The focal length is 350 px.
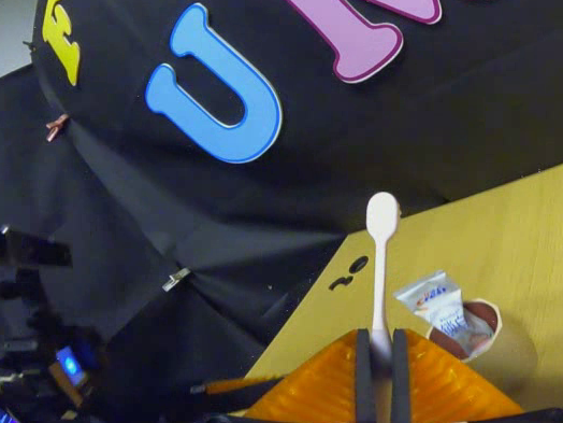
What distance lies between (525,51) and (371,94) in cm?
23.3

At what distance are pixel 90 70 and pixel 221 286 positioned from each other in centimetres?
83.4

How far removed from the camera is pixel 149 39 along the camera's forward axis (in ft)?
1.897

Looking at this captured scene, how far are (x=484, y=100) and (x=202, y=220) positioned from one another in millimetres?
834

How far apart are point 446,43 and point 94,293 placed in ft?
3.704

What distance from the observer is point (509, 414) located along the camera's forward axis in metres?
0.062

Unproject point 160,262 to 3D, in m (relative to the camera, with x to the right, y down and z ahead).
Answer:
(-0.409, 0.192, 1.105)

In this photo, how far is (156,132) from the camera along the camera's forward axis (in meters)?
0.795

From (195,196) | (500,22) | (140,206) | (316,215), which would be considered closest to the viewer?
(500,22)

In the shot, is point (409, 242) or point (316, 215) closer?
point (409, 242)

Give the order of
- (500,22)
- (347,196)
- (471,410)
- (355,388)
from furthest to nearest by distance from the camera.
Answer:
(347,196), (500,22), (355,388), (471,410)

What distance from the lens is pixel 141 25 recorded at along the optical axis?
1.841 feet

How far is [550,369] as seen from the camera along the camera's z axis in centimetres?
22.1

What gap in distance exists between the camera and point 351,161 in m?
0.611

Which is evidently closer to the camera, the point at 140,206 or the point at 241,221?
the point at 241,221

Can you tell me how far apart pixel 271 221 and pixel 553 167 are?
2.208 feet

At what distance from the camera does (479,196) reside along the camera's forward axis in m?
0.556

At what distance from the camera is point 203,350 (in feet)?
3.423

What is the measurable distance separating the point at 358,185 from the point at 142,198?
0.707 m

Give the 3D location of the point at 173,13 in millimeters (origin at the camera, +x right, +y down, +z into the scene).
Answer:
(-217, -381, 505)

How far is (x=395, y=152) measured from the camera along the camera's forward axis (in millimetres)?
546

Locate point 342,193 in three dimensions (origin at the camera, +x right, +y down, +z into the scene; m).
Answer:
(0.124, -0.042, 0.707)

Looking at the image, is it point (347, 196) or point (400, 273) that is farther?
point (347, 196)
